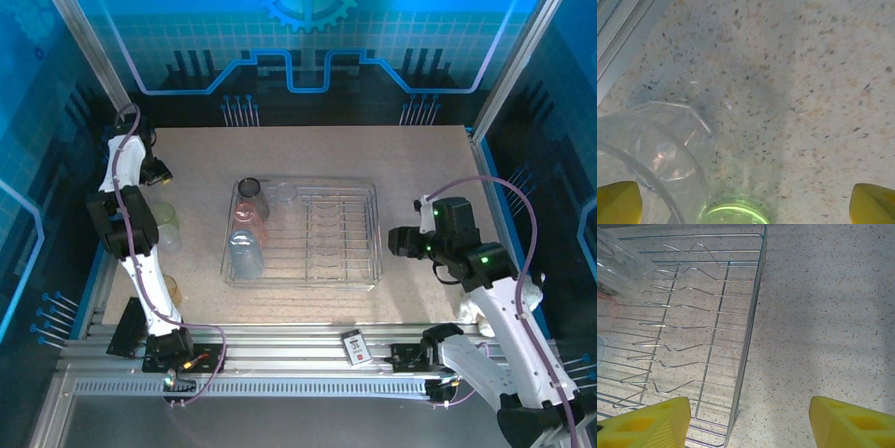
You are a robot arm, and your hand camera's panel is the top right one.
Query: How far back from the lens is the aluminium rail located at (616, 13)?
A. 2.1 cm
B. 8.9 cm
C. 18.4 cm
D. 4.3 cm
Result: C. 18.4 cm
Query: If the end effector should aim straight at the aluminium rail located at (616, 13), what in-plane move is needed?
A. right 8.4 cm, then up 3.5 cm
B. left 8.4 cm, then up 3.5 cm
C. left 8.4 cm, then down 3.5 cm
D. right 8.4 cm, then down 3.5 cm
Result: B. left 8.4 cm, then up 3.5 cm
